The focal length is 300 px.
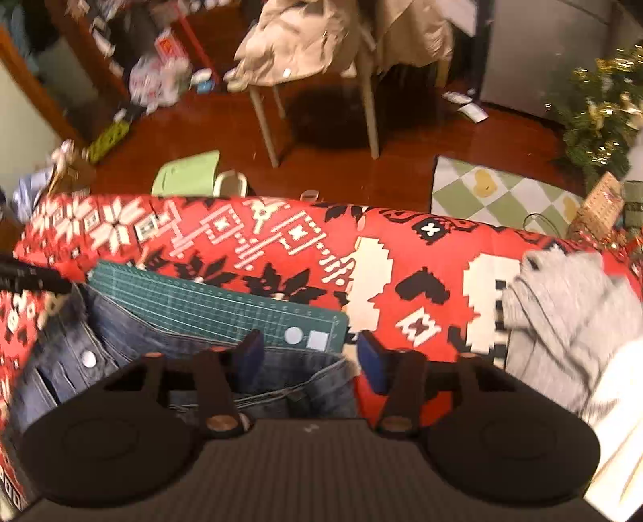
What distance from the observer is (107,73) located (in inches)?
53.16

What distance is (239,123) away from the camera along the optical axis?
1.208 m

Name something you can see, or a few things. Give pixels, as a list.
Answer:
- grey garment [570,317]

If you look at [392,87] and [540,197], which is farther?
[392,87]

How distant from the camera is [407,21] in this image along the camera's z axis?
20.88 inches

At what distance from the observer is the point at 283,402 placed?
17.8 centimetres

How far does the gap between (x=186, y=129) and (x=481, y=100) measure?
1.385 m

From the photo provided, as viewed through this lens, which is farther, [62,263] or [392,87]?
[392,87]

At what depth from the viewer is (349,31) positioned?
20.56 inches

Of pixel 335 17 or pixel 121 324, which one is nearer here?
pixel 121 324

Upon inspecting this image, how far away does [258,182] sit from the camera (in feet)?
3.303

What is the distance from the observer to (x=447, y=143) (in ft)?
3.029

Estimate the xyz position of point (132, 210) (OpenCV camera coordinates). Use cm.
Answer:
(-22.6, -6.9, 32.6)

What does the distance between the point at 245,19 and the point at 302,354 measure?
1580 millimetres

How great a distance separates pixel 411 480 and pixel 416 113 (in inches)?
48.63

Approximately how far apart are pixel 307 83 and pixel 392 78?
0.418 m

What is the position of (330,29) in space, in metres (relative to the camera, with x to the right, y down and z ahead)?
(0.045, -0.521, 0.510)

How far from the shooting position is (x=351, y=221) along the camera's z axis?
0.845ft
